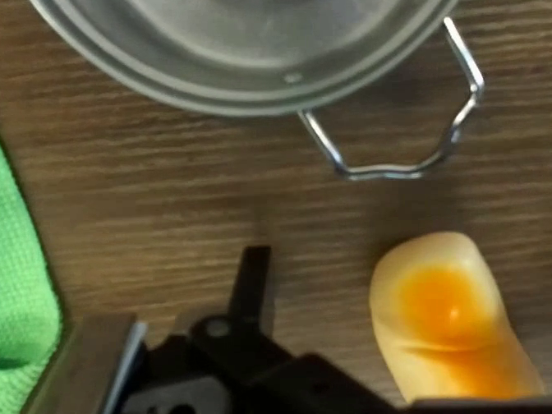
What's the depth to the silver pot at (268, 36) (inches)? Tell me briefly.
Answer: About 5.9in.
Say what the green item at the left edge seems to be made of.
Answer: It seems to be made of soft, textured fabric.
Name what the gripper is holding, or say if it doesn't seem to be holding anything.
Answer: Nothing, as far as can be seen
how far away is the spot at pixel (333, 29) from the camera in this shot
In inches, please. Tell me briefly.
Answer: Around 5.8in.
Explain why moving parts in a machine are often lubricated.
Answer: Lubrication reduces friction, which cuts down on wear and heat.
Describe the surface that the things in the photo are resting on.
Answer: Brown wood-grain surface
